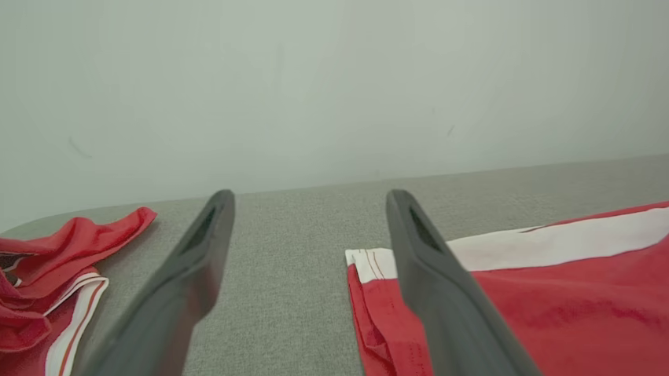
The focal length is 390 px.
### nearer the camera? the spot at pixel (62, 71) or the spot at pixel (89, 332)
spot at pixel (89, 332)

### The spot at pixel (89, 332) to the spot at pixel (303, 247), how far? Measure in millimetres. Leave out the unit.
162

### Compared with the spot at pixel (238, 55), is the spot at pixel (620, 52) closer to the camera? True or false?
False.

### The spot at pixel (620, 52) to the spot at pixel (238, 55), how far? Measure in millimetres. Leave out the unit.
563

